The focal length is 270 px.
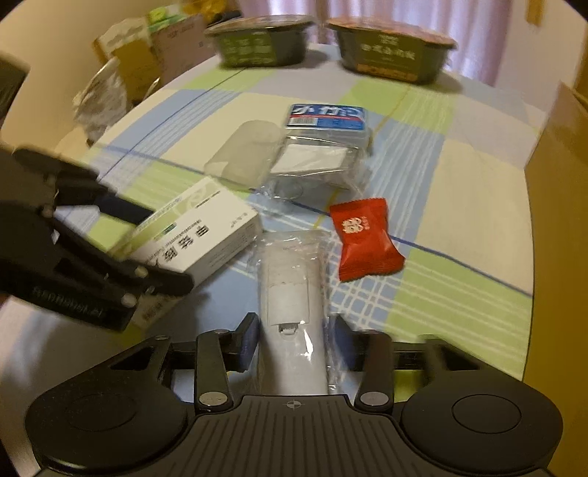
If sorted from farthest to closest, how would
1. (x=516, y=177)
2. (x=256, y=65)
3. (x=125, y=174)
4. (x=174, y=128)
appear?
(x=256, y=65) > (x=174, y=128) > (x=125, y=174) > (x=516, y=177)

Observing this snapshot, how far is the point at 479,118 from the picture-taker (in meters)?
0.292

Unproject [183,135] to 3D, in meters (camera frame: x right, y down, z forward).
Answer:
(-0.140, -0.153, 0.314)

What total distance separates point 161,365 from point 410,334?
14.7 centimetres

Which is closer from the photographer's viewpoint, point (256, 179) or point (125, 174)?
point (256, 179)

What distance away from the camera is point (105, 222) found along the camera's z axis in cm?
24.3

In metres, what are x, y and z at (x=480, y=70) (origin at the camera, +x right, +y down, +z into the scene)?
(0.873, -0.846, 0.836)

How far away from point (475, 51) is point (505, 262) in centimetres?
127.4

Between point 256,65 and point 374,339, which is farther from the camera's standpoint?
point 256,65

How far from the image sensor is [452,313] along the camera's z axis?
0.163 metres

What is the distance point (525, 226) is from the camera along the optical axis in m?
0.192

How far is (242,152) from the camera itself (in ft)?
0.904

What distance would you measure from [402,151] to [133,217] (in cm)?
26.1

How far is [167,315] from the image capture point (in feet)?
0.601

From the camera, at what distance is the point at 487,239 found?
0.625 ft

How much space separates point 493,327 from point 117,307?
22.7cm

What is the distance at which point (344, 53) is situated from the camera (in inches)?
13.94

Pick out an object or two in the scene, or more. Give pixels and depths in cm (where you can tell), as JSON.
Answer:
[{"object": "bowls", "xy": [389, 55], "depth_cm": 31.5}, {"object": "cardboard box", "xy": [558, 219]}]
